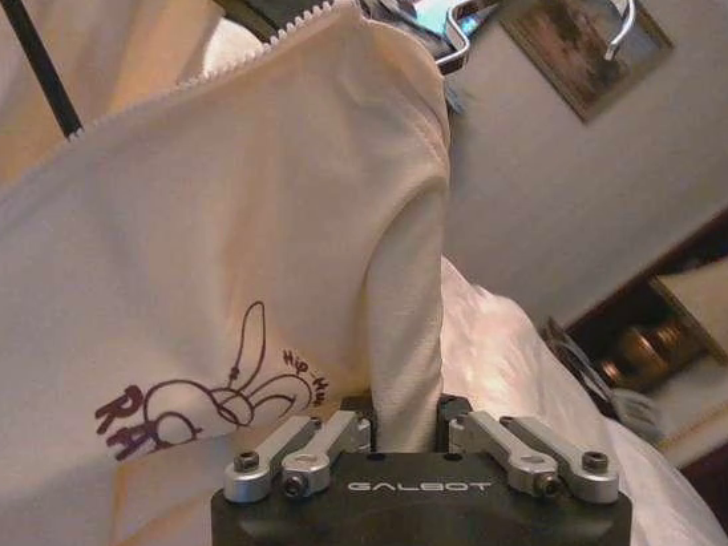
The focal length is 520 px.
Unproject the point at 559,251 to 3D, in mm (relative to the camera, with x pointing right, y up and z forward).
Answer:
(1318, 142, 3463)

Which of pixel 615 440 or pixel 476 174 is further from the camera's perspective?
pixel 476 174

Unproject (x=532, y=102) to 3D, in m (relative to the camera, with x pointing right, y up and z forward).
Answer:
(1.050, 1.061, 3.238)

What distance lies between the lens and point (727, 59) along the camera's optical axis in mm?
2961

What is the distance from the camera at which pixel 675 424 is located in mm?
2075

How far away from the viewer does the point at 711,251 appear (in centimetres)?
312.3

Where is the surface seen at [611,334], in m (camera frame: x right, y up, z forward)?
(1.600, -0.395, 3.294)

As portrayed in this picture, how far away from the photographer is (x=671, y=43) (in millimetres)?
2992

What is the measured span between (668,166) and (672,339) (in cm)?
151.3

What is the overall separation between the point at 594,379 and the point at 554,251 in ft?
5.084

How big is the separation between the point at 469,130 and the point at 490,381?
265.7 centimetres

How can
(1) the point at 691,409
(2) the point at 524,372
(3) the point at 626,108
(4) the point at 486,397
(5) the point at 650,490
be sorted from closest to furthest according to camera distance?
(4) the point at 486,397 < (2) the point at 524,372 < (5) the point at 650,490 < (1) the point at 691,409 < (3) the point at 626,108

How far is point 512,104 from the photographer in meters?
3.265

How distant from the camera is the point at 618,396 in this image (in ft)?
6.505

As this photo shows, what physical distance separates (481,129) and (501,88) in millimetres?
271

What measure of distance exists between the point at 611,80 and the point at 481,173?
934 mm

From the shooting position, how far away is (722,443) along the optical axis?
1738mm

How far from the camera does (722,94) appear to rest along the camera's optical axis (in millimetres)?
3015

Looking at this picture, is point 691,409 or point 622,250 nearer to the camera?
point 691,409

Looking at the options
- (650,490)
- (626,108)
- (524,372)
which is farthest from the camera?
(626,108)

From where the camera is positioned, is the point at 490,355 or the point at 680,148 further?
the point at 680,148

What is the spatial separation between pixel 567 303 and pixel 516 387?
9.169 ft

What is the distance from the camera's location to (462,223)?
354.5cm
